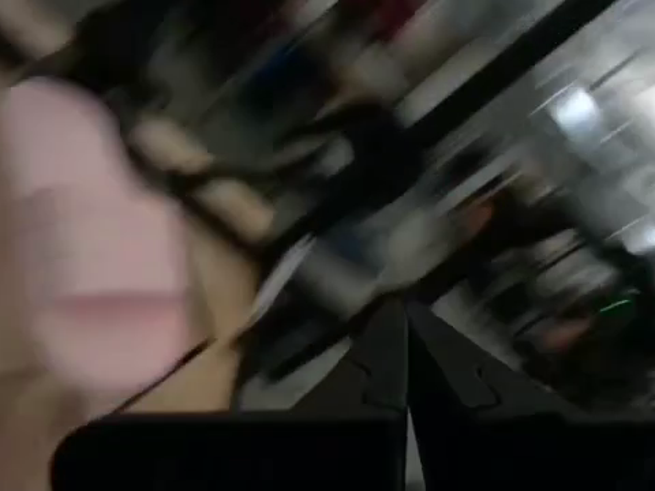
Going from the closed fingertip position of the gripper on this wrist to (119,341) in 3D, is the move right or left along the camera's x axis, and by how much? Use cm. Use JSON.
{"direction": "left", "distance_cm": 15.9}

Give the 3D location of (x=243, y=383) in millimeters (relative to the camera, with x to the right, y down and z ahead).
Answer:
(-116, 194, 628)

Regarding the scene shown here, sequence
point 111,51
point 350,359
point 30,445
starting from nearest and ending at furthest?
point 350,359 → point 30,445 → point 111,51

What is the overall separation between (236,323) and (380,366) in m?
0.653

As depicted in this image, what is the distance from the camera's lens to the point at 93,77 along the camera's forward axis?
1.975ft

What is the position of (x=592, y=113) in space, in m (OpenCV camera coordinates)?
(1.891, -0.940, 2.995)

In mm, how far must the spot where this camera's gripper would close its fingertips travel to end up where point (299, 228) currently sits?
623

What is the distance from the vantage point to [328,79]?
107.45 inches

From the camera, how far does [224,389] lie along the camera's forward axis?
1.952 ft

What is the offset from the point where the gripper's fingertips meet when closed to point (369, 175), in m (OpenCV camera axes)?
(0.046, -0.128, 0.571)

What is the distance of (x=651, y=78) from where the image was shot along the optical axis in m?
2.845

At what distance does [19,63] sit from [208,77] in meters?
2.212

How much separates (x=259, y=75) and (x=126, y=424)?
287.5cm

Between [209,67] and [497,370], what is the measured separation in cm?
288.7

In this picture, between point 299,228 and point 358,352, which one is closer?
point 358,352

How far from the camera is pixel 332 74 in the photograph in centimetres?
272.4

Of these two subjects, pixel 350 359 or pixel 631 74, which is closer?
pixel 350 359

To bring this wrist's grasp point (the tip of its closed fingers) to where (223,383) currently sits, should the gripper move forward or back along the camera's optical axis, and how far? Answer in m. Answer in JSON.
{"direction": "forward", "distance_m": 0.490}

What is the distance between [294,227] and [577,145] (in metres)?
3.023

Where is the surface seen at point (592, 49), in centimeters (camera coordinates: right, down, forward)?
(189.3, -139.9, 299.5)

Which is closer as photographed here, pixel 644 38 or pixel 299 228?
pixel 299 228

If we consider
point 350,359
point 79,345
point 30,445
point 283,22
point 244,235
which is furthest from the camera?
point 283,22

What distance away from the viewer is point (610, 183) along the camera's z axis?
2.926 m

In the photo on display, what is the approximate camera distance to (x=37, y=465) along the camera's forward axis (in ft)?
1.239

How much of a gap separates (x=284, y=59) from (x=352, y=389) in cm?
286.7

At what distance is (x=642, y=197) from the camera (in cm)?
285.4

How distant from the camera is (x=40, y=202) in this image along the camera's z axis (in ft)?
1.110
